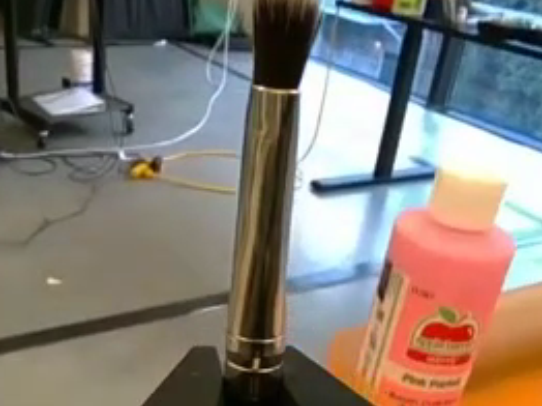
Suppose the silver ferrule and the pink bottle at x=452, y=251 were aligned directly in front of the lens, one behind the other. Which would hide the other, the silver ferrule or the pink bottle at x=452, y=251?
[a] the pink bottle
[b] the silver ferrule
b
In the camera's view, should the gripper head right or left to get from the pink bottle at x=452, y=251 to the silver ferrule?
[a] left
[b] right
a
If a gradient fades the image to black at its bottom edge, which of the pink bottle at x=452, y=251 or the silver ferrule would be dimmed more?
[a] the pink bottle
[b] the silver ferrule
b
